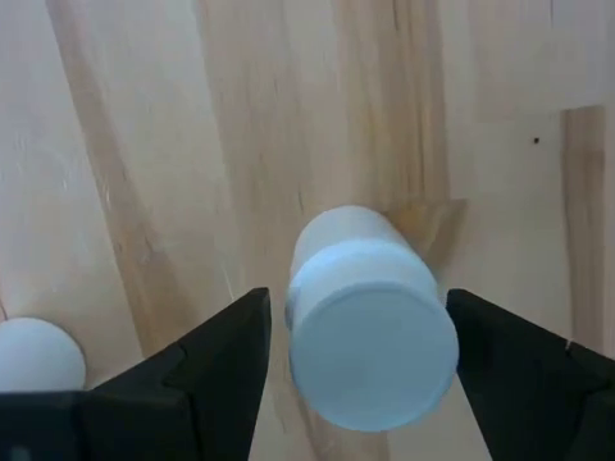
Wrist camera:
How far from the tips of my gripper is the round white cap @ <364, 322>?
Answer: 1.7 cm.
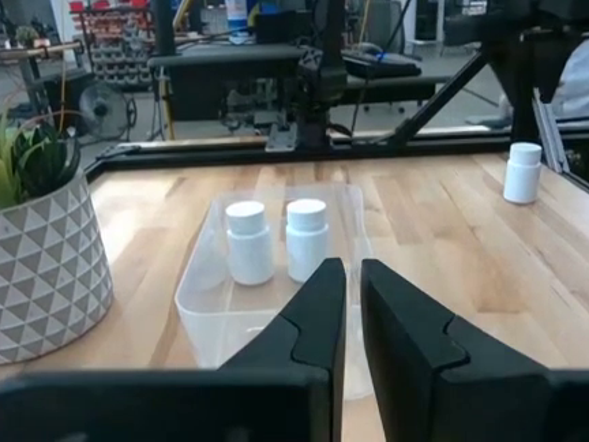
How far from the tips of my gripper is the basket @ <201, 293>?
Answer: 26.9 cm.
